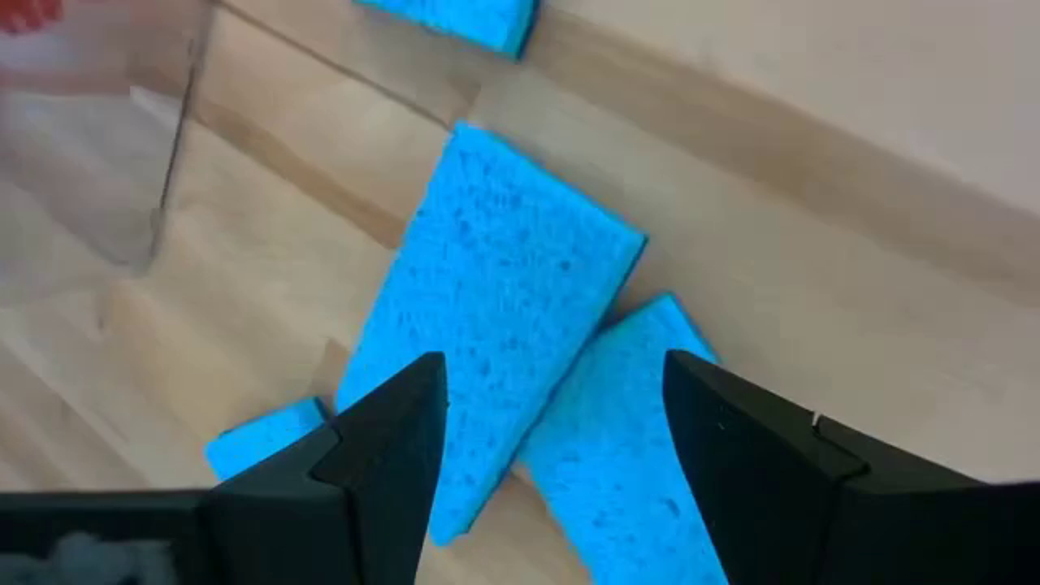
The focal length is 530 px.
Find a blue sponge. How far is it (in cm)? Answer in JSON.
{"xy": [517, 257], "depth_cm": 14.3}
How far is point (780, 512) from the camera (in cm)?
6.8
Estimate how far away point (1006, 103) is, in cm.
11.0
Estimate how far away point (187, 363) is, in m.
0.23
